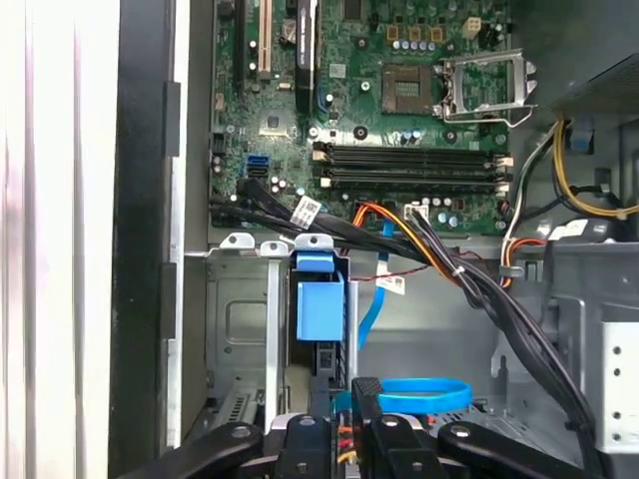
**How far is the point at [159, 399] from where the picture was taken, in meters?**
Approx. 0.162 meters

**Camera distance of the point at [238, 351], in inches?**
Approx. 13.0 inches

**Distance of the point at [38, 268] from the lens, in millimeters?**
Approx. 329 millimeters

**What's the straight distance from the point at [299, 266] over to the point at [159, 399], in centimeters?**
Approx. 8.0 centimeters

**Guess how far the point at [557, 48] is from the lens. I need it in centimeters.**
Approx. 28.3 centimeters

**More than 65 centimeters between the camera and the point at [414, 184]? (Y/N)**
N

